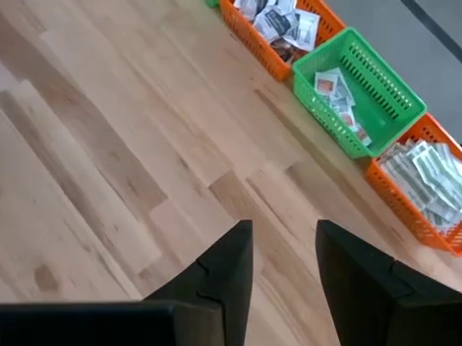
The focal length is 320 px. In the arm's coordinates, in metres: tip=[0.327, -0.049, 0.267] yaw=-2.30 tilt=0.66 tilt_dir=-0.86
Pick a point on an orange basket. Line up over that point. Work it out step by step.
Orange basket: pixel (454, 241)
Where the gripper would land: (243, 261)
Error right in the image ≈ 0.253 m
Error up in the image ≈ 0.024 m
Image right, in the arm's axes = (cos(yaw), sin(yaw)) = (cos(-2.30), sin(-2.30)) = (-0.666, -0.746)
Image up, in the arm's axes = (-sin(yaw), cos(yaw)) = (0.746, -0.666)
Move = error right × image right + error up × image up = 0.253 × (-0.666, -0.746) + 0.024 × (0.746, -0.666) = (-0.151, -0.205) m
Goal = tip + move = (0.327, -0.049) + (-0.151, -0.205) = (0.176, -0.254) m
Length of the move = √((-0.151)² + (-0.205)²) = 0.255 m
Lined up to begin with (within 0.02 m)? 0.255 ≥ 0.02, so no
